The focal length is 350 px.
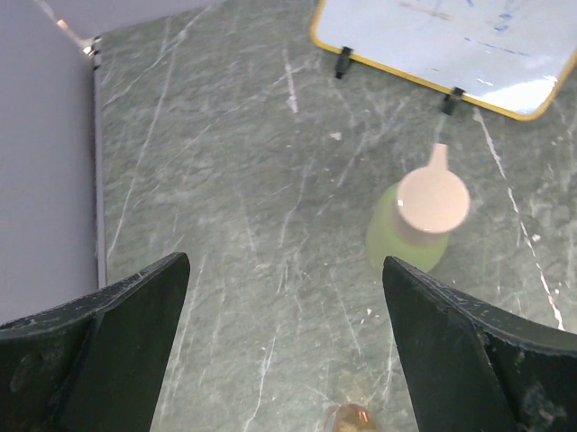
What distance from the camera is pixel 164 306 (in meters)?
0.121

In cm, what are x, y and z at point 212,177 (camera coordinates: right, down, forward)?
(-9.9, -5.3, 46.3)

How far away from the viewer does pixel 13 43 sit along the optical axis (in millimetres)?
425

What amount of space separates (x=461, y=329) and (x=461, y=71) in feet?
1.394

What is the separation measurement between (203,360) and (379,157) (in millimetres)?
321

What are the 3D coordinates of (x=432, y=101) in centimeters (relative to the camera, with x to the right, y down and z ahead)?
(18.7, -15.2, 45.3)

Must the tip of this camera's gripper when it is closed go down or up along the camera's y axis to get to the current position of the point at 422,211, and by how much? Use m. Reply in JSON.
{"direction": "up", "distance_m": 0.023}

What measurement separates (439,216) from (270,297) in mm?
236

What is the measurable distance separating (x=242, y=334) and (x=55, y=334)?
35.6 cm

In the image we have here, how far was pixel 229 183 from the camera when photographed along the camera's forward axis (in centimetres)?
45.8

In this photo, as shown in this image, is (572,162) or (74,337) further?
(572,162)

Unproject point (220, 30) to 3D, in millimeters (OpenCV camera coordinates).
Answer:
(-101, -284, 527)

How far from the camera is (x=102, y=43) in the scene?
1.810 feet

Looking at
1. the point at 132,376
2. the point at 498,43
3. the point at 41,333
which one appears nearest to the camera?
the point at 41,333

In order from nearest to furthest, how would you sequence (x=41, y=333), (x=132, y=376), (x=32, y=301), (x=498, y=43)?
1. (x=41, y=333)
2. (x=132, y=376)
3. (x=32, y=301)
4. (x=498, y=43)

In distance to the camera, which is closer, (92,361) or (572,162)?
(92,361)

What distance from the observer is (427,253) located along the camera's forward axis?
277mm

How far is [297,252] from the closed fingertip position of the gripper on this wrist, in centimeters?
27.5

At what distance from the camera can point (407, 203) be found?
0.784 ft

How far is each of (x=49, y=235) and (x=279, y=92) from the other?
1.117ft

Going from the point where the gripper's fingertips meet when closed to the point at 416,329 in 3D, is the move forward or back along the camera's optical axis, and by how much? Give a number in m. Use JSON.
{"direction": "back", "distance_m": 0.040}

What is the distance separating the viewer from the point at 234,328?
1.339 feet

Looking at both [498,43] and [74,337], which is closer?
[74,337]

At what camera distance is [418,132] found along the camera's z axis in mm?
444

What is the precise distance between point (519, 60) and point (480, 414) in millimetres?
447

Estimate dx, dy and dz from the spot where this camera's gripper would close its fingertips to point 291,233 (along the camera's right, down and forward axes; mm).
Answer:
(4, 0, 281)

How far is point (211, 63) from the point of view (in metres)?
0.513
